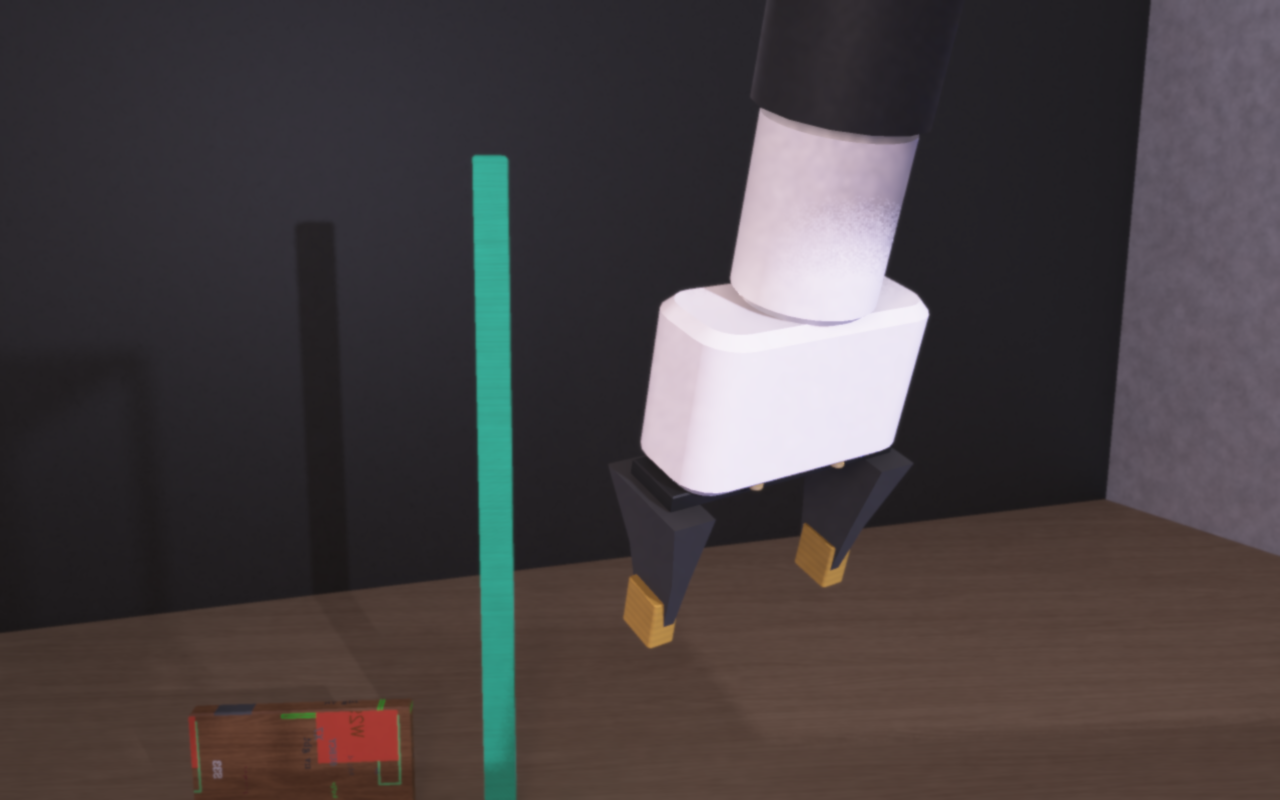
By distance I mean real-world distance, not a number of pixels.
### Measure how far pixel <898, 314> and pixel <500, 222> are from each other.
Pixel <898, 314> and pixel <500, 222> are 1.56 m apart.

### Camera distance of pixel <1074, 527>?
The distance from the camera to pixel <1074, 527> is 4.22 m.

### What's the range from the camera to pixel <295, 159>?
From where the picture was taken, pixel <295, 159> is about 3.17 m away.

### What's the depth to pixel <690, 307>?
Pixel <690, 307> sits 0.30 m from the camera.

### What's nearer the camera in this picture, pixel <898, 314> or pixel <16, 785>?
Of pixel <898, 314> and pixel <16, 785>, the camera is closer to pixel <898, 314>.

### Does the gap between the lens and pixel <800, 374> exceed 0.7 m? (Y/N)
N.

